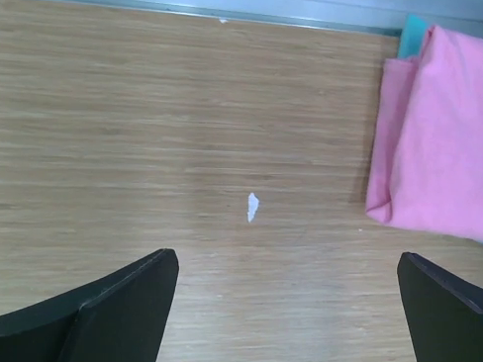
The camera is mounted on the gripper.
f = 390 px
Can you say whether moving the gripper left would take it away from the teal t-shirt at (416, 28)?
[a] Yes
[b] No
a
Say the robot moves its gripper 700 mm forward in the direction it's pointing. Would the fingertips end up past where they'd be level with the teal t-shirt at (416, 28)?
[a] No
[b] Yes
b
